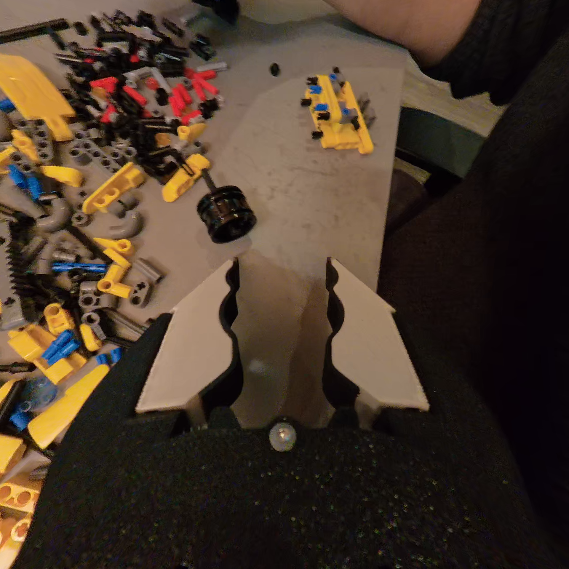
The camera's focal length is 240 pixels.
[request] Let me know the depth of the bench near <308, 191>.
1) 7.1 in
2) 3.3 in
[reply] 1)
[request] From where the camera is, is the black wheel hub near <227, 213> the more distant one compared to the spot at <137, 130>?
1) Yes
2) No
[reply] 2)
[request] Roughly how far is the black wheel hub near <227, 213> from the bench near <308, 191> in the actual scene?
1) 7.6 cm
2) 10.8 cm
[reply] 1)
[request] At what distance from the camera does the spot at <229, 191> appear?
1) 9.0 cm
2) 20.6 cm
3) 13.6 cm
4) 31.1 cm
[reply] 3)
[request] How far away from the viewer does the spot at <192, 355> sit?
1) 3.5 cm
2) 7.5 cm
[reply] 2)
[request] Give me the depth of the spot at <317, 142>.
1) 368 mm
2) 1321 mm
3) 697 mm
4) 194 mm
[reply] 4)
